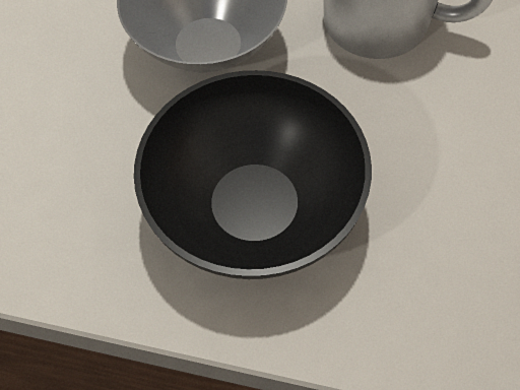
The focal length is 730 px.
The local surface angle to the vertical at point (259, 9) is 37 deg.
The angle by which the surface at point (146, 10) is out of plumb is 36 deg.
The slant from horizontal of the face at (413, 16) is 88 deg.
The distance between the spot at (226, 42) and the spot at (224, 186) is 10.0 centimetres.
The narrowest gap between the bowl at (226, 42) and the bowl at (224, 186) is 0.7 centimetres.
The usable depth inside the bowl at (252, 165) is 3.9 centimetres.
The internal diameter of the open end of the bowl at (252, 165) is 11.1 centimetres.
